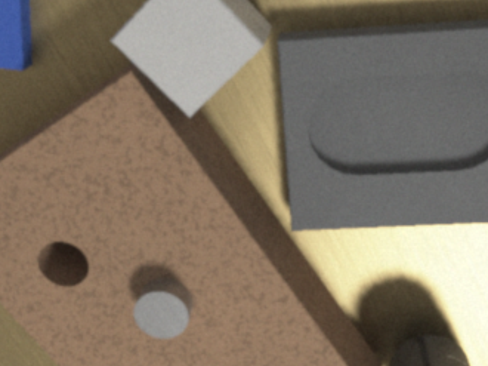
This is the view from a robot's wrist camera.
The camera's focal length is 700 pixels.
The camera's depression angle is 67 degrees.
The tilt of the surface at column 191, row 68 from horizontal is 0 degrees.
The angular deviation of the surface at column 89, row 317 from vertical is 90 degrees.
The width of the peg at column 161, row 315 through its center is 2cm.
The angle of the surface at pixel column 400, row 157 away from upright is 90 degrees.
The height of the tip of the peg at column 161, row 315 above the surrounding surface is 1cm.
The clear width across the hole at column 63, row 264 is 2cm.
